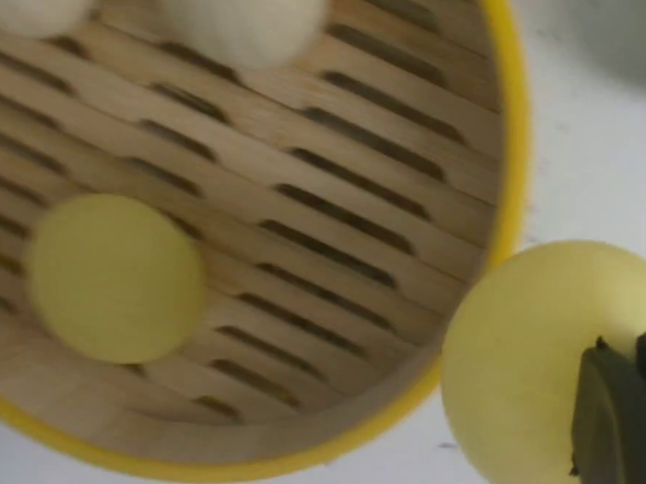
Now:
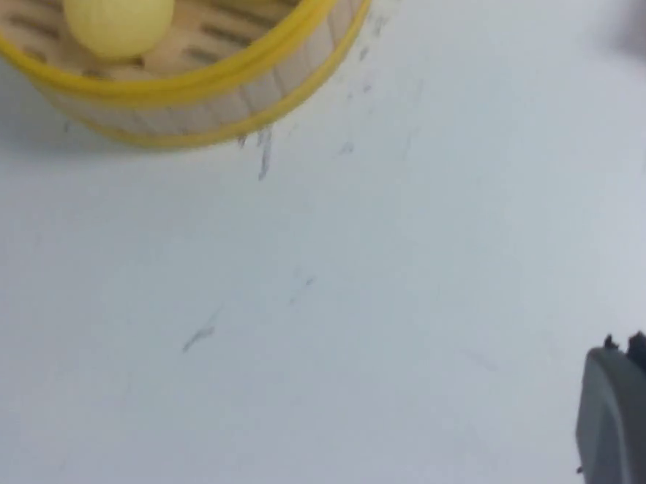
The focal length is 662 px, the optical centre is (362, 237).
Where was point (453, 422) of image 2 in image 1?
out of view
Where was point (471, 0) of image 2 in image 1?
[635, 234]
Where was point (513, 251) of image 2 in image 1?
out of view
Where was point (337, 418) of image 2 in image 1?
out of view
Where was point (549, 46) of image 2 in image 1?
out of view
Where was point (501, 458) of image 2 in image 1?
out of view
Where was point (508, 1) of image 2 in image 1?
out of view
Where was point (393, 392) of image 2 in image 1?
out of view
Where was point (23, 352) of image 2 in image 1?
out of view
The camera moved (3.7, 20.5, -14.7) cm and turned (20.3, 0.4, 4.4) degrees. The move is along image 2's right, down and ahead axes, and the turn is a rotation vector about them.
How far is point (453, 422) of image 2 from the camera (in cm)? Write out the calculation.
Match in image 1: out of view, so can't triangulate
Depth ≈ 32.1 cm
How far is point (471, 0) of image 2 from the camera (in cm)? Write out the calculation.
Match in image 1: (635, 234)
Lens distortion: small
Without the rotation = (635, 234) rotated by (-20.3, -0.4, -4.4) degrees = (654, 455)
Parallax in y = 455 - 0 = 455 px
Pixels from centre = 455 - 237 = 218 px
Depth = (focal length × move down - pixels from centre × move ahead) / parallax = (662 × 20.5 - 218 × (-14.7)) / 455 = (13571 - (-3204.6)) / 455 = 16775.6 / 455 = 36.9 cm
